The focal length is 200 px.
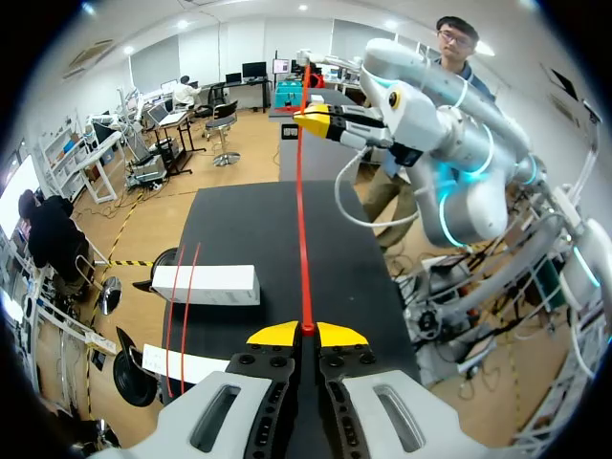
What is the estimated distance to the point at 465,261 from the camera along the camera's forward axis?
118.9cm

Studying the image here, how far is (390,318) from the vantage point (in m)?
0.506

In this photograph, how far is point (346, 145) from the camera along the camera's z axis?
24.2 cm

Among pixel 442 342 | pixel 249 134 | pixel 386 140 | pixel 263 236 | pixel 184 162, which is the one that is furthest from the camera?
pixel 249 134

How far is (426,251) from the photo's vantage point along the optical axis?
5.524 ft

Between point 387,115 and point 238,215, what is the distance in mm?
615

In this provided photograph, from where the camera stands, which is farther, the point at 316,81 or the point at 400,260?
the point at 316,81

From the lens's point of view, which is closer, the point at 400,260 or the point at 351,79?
the point at 400,260

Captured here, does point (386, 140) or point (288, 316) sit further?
point (288, 316)

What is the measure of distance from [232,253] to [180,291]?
0.220 meters

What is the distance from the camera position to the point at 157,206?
5.840ft

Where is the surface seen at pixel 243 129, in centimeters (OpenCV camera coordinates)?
(-119.1, -189.5, 309.6)

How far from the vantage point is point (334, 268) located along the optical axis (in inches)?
23.68

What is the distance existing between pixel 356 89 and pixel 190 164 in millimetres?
3770

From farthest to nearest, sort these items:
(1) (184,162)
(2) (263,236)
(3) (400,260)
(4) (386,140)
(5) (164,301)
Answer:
1. (1) (184,162)
2. (3) (400,260)
3. (5) (164,301)
4. (2) (263,236)
5. (4) (386,140)

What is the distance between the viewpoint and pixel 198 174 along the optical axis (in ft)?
7.123

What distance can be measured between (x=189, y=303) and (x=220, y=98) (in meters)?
3.469

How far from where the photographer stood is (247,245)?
62.8 cm

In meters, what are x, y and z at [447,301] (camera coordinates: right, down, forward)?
(0.897, 0.430, 1.063)

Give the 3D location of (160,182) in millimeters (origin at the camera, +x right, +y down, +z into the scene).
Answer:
(-1931, -697, 2009)

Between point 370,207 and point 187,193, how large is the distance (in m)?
1.907

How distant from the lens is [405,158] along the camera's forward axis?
0.255m

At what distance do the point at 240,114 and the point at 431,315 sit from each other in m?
4.744
